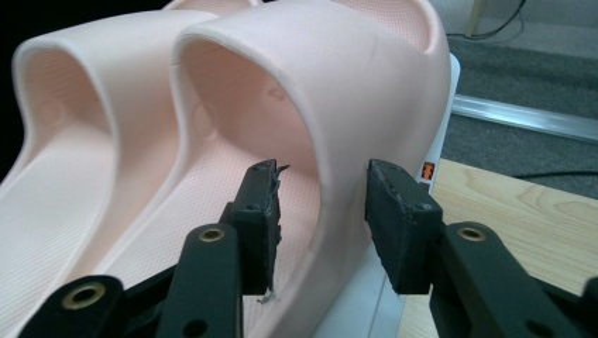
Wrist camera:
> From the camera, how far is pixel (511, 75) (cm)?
110.8 centimeters
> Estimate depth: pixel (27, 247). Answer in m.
0.161 meters
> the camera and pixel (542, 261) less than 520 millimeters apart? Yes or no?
yes
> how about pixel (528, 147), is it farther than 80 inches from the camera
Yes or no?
no
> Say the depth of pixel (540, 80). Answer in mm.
1066 millimeters
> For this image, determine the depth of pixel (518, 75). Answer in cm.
110.0 centimeters
